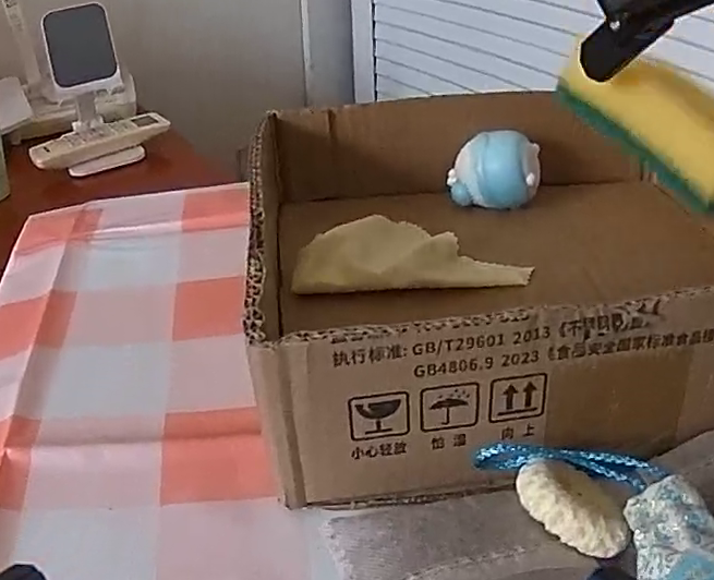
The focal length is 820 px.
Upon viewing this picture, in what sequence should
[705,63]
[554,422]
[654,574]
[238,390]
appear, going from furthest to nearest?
[705,63]
[238,390]
[554,422]
[654,574]

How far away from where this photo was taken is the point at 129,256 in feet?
1.49

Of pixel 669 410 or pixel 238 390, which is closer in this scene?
pixel 669 410

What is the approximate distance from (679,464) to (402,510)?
0.334 ft

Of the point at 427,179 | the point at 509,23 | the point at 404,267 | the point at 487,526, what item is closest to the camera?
the point at 487,526

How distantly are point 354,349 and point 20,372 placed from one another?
19.1 cm

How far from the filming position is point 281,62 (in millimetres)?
1079

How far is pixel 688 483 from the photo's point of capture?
26.0 cm

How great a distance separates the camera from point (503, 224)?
44.8 centimetres

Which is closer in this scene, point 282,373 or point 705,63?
point 282,373

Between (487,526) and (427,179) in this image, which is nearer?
(487,526)

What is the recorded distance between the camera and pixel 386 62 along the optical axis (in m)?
1.04

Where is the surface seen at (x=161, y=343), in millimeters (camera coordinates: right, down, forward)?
(-93, 25, 380)

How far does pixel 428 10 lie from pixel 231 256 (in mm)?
599

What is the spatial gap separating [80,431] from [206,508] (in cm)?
7.3

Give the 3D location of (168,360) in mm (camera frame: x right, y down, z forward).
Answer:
(-87, 32, 368)

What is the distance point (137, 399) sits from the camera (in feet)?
1.13

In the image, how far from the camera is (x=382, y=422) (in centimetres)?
26.7

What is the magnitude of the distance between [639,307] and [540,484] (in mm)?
67

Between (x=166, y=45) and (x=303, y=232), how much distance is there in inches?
25.08

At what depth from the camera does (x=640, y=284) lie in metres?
0.38

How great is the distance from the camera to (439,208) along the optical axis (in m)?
0.47

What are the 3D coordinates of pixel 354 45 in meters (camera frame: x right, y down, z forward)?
(-0.001, -0.339, 1.091)
